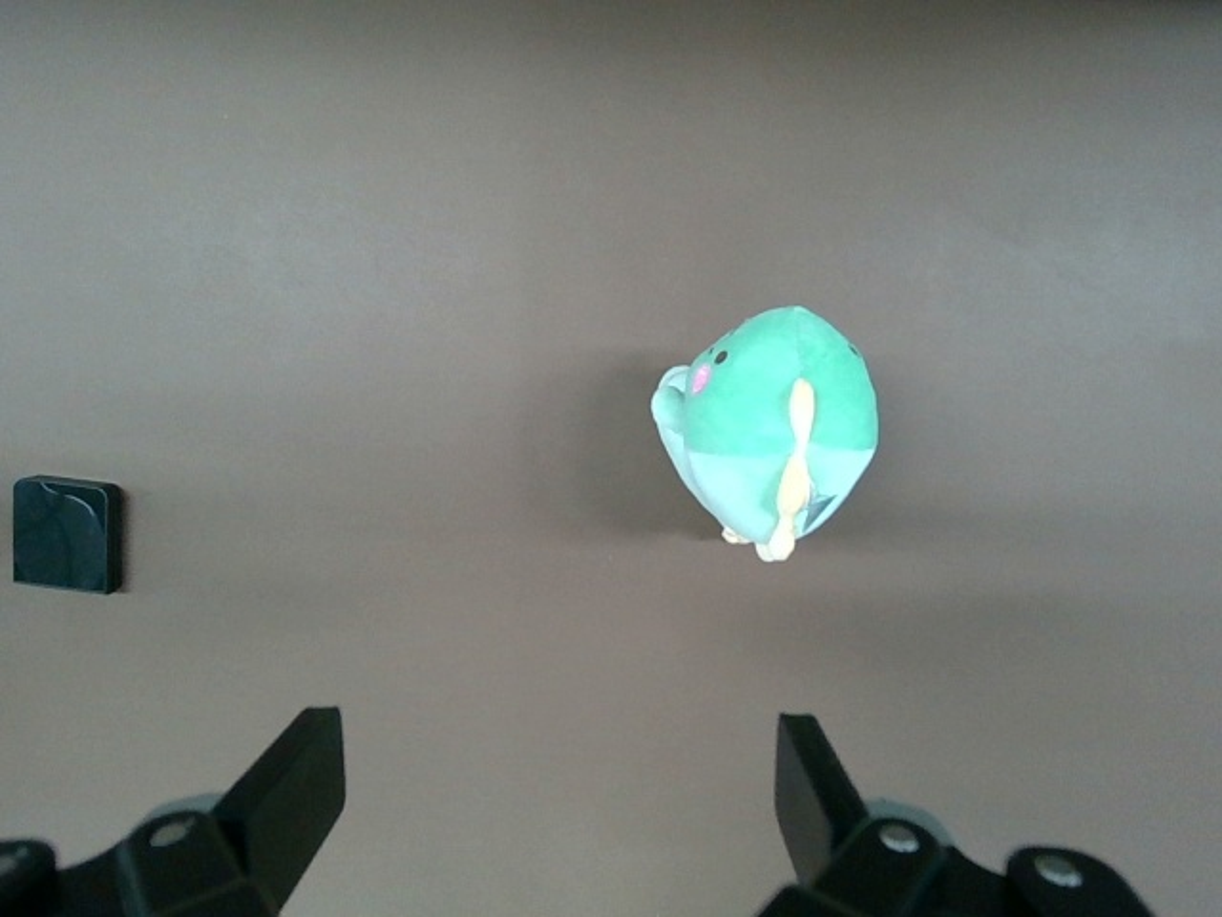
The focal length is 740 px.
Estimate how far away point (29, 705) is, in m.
0.586
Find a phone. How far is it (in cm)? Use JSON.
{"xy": [67, 537], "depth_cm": 55.3}
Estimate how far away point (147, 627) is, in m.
0.575
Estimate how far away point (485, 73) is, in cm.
51.6
